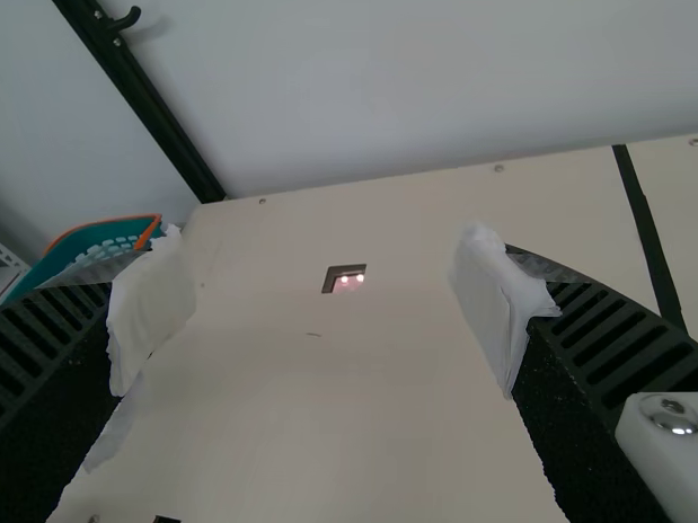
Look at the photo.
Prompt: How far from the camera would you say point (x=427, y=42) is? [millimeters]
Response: approximately 639 mm

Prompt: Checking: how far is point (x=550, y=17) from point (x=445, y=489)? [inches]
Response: approximately 23.4 in

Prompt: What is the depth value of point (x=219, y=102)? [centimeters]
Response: approximately 78.4 cm

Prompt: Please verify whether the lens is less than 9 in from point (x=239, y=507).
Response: no

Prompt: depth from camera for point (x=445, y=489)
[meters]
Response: approximately 0.425 m

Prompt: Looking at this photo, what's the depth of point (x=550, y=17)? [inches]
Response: approximately 22.9 in

